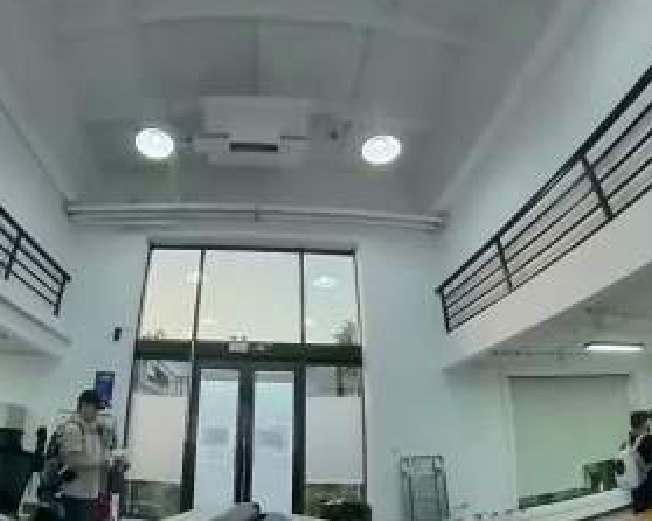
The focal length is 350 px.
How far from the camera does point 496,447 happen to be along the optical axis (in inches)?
173.02

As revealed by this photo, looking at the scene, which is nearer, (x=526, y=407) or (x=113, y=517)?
(x=113, y=517)

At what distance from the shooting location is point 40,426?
10.889 ft

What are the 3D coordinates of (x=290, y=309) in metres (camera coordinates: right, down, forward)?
(-0.505, 0.709, 5.114)

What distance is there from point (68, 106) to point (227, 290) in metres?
3.57

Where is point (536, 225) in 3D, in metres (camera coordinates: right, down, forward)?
(2.176, -0.420, 3.554)

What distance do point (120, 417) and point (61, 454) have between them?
7.518ft

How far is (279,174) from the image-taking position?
566.2 cm

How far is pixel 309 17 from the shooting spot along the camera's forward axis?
3.88 m

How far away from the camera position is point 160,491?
3.52 m

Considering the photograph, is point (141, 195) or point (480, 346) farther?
point (141, 195)

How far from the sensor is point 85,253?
4654 mm

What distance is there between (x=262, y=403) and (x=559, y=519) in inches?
191.65

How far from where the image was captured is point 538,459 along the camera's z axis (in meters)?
4.52

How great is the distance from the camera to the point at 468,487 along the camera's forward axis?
158.75 inches

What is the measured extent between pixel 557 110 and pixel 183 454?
226.57 inches

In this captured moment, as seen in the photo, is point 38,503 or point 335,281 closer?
point 38,503

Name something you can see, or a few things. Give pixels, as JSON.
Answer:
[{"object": "tall glass doors", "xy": [246, 421]}]
